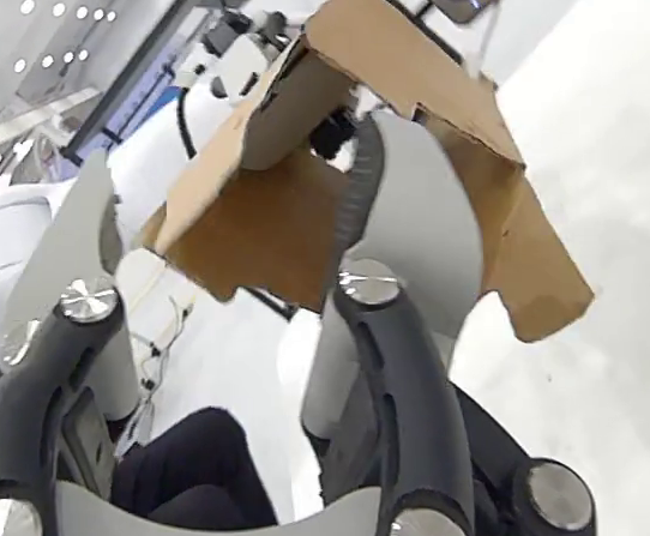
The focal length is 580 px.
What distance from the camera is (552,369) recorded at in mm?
364

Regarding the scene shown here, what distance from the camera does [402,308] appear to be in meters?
0.091

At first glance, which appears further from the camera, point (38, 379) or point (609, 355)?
point (609, 355)

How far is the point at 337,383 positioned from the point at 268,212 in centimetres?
12.7

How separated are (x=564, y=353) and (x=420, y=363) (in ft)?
1.011

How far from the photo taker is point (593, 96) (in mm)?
469

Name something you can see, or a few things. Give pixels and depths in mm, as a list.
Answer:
- carton [251, 233]: 206 mm

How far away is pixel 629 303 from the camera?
0.344 meters

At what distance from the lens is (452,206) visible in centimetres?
10.6

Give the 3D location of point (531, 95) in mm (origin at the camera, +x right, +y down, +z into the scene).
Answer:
(191, -159, 547)

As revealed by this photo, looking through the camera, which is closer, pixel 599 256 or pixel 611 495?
pixel 611 495

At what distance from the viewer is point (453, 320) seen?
0.103 metres

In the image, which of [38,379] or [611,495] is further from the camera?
[611,495]

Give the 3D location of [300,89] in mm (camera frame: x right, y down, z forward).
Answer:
(-10, -59, 189)

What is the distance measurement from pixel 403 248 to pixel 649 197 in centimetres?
32.7

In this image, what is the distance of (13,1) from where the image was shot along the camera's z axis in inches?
197.48

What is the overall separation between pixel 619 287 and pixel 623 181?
0.083 m

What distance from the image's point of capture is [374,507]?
0.230 ft
